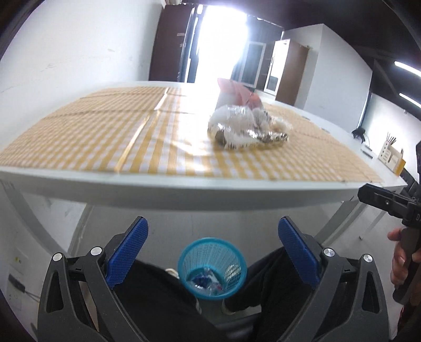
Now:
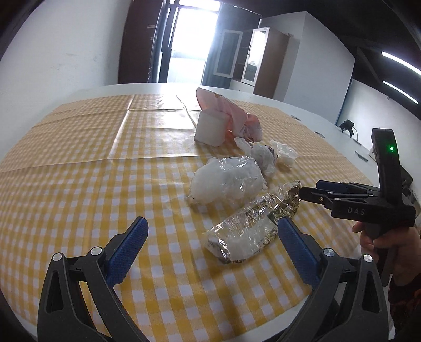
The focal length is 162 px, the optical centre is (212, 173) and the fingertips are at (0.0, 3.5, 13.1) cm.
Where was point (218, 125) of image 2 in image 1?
[231, 100]
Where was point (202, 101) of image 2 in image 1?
[221, 85]
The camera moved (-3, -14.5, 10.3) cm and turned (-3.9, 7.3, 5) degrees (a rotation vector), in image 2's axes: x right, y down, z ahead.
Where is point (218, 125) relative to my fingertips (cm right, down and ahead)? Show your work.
In image 1: (231, 100)
Lens distortion: too large to triangulate
Depth by eye ≈ 30.9 cm
Right of the camera ≈ 1.1 cm
Down from the camera ≈ -9.4 cm
From the fingertips = (right, down, depth) − fingertips = (1.1, -9.4, 30.9) − (0.0, 3.5, 13.1) = (1.1, -12.9, 17.8) cm
Between the fingers? no
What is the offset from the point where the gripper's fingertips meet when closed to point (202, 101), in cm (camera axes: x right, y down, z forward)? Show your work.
In image 1: (221, 85)
Lens distortion: too large to triangulate
Depth by eye ≈ 31.9 cm
Right of the camera ≈ -2.1 cm
Down from the camera ≈ -15.4 cm
From the fingertips = (right, down, depth) − fingertips = (-2.1, -15.4, 31.9) − (0.0, 3.5, 13.1) = (-2.1, -18.9, 18.8) cm
Between the fingers? no
